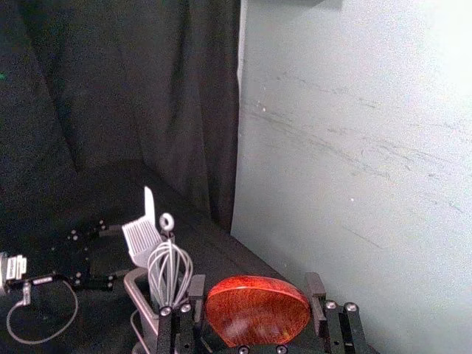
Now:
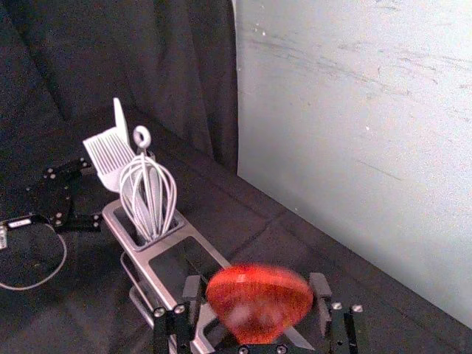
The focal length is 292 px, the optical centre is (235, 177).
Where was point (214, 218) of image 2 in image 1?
[212, 279]
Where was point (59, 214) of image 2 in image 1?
[78, 274]
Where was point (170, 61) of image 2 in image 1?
[179, 125]
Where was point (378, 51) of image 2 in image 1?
[361, 138]
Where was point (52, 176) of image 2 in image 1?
[75, 238]
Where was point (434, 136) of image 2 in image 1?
[409, 213]
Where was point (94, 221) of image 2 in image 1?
[108, 281]
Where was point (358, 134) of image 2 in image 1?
[344, 204]
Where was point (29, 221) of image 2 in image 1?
[51, 279]
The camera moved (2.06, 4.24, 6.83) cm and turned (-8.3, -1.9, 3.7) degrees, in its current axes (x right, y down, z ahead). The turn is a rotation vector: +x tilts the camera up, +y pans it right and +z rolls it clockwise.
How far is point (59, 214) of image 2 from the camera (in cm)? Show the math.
Match in image 1: (78, 274)
Lens distortion: small
Without the rotation = (78, 274) rotated by (8.3, 1.9, -3.7) degrees = (101, 237)
Disparity in x = 101 - 59 = 42 px
Pixels from centre = 101 - 235 = -134 px
Depth = (focal length * move right - pixels from centre * move ahead) / disparity = (292 * 2.06 - (-134) * 6.83) / 42 = (601.52 - (-915.22)) / 42 = 1516.74 / 42 = 36.1 cm
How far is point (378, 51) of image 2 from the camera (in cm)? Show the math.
Match in image 1: (361, 138)
Lens distortion: small
Without the rotation = (361, 138) rotated by (8.3, 1.9, -3.7) degrees = (373, 84)
Disparity in y = 84 - 51 = 33 px
Pixels from centre = 84 - 177 = -93 px
Depth = (focal length * move down - pixels from centre * move ahead) / disparity = (292 * 4.24 - (-93) * 6.83) / 33 = (1238.08 - (-635.19)) / 33 = 1873.27 / 33 = 56.8 cm
